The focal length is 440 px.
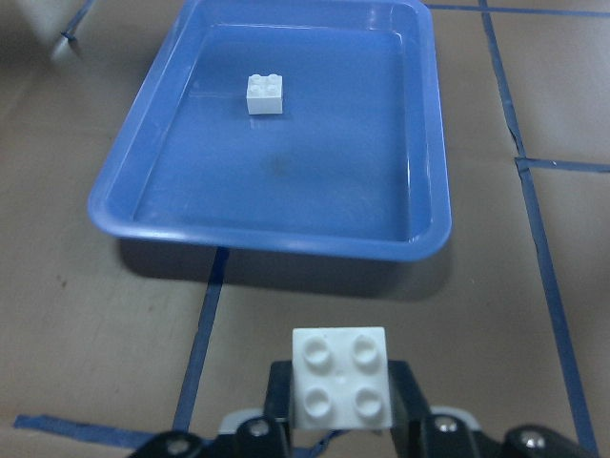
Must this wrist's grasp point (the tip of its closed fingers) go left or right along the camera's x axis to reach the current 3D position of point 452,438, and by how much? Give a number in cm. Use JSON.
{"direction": "right", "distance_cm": 2.2}

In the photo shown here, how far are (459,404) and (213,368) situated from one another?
0.503ft

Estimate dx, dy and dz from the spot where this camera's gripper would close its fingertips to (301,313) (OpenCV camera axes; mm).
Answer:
(-17, -1, 140)

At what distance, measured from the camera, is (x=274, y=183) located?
36.8 cm

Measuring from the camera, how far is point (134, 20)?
519mm

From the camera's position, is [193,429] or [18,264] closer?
[193,429]

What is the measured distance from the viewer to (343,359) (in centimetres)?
14.6

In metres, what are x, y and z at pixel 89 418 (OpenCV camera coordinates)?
(-0.133, 0.116, 0.264)

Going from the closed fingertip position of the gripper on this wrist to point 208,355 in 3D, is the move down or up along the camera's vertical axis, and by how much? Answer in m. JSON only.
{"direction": "down", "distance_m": 0.023}

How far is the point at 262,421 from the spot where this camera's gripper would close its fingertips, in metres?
0.054

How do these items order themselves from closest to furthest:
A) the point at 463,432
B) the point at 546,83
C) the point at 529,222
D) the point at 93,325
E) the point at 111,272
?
the point at 463,432
the point at 93,325
the point at 111,272
the point at 529,222
the point at 546,83

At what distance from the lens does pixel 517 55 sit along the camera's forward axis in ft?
1.536

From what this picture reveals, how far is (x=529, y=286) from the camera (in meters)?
0.310

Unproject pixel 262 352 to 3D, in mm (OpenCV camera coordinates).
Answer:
(-31, 82, 285)

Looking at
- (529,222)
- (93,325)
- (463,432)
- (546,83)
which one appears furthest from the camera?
(546,83)

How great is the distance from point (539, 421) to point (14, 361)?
33.0 cm

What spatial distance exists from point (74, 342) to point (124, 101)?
0.812 feet

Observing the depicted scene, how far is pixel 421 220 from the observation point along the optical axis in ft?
1.052

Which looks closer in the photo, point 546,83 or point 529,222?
point 529,222

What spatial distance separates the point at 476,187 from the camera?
36.5 centimetres

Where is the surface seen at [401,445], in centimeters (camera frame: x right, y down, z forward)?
(2.3, 5.5, 11.0)

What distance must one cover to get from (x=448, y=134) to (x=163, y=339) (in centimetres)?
29.5

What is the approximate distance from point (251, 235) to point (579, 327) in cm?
22.7

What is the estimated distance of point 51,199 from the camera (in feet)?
1.195

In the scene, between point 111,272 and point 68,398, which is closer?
point 68,398

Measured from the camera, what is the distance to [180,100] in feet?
1.416

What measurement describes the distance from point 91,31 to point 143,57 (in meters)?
0.089
